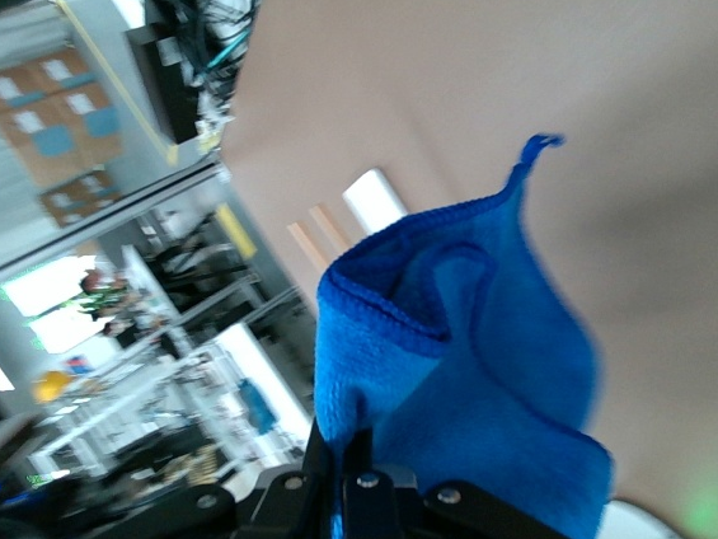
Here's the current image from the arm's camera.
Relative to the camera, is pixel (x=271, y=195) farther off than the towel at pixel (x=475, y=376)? Yes.
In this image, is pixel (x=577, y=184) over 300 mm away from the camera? Yes.
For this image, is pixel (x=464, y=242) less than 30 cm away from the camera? Yes.
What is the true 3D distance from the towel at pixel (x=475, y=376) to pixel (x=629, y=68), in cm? Approximately 34.6 cm.
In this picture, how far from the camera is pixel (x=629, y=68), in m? Approximately 0.392 m.
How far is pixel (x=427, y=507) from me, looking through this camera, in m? Approximately 0.109 m.
